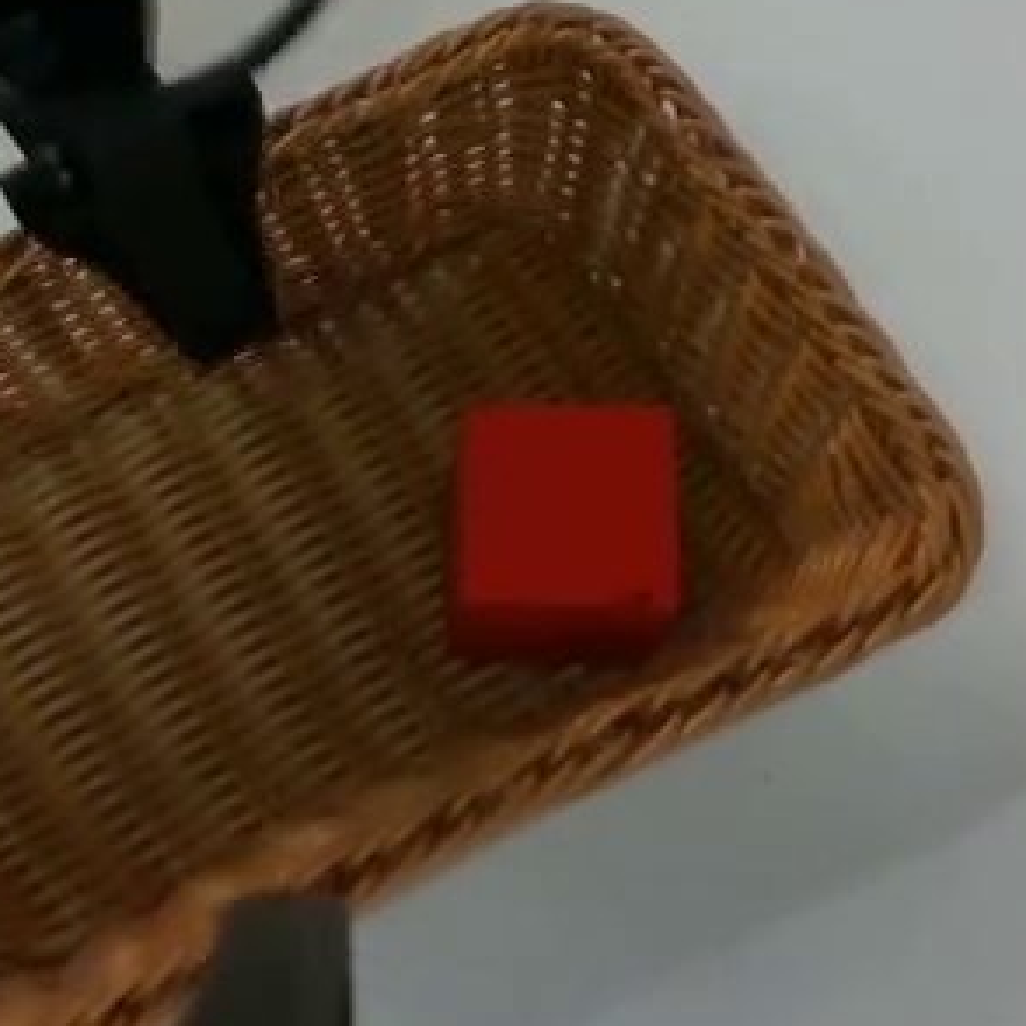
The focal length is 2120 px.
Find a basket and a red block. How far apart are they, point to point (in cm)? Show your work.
Basket: at (29, 633), depth: about 53.9 cm
Red block: at (563, 546), depth: about 49.1 cm
Difference in the image plane: about 13.2 cm
Depth difference = 53.9 - 49.1 = 4.8 cm
Total distance = sqrt(difference in the image plane^2 + depth difference^2) = sqrt(13.2^2 + 4.8^2) = 14.0 cm
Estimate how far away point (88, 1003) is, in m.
0.451
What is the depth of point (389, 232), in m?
0.584
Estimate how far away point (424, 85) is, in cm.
55.5
